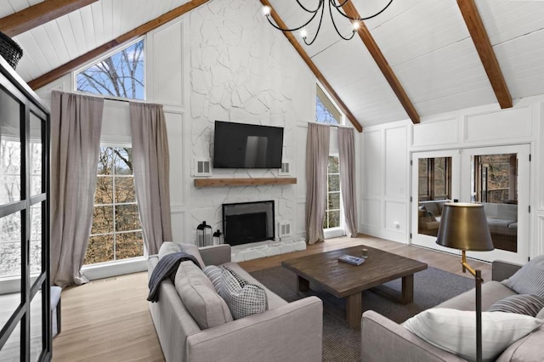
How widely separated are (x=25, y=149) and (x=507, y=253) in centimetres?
572

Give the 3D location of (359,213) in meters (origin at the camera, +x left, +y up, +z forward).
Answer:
(-2.07, -0.77, 6.66)

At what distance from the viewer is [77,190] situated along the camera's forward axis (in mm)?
3650

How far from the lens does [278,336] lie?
5.50 feet

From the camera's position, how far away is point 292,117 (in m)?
5.58

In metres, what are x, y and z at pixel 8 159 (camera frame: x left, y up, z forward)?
(1.10, 0.09, 1.18)

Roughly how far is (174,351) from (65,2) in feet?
9.37

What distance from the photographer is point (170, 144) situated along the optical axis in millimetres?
4379

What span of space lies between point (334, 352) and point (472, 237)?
1475mm

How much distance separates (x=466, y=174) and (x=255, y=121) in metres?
3.70

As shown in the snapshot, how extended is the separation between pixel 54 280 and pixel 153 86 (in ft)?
9.55

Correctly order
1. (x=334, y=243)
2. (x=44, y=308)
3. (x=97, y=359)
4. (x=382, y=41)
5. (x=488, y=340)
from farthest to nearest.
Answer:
(x=334, y=243) > (x=382, y=41) > (x=97, y=359) > (x=44, y=308) > (x=488, y=340)

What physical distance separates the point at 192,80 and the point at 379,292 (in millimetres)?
4074

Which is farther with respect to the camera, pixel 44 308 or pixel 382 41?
pixel 382 41

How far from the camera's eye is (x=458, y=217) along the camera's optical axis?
1.41 meters

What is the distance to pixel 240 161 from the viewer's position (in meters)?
4.89

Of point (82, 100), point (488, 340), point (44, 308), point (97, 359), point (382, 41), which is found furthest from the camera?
point (382, 41)

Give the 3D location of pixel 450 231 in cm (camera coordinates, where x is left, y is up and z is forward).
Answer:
(-90, -25, 142)

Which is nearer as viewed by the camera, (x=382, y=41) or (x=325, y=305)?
(x=325, y=305)

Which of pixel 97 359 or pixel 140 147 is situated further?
pixel 140 147

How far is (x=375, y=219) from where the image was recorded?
6320 millimetres

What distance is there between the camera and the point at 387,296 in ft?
10.5

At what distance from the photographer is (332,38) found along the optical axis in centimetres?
500
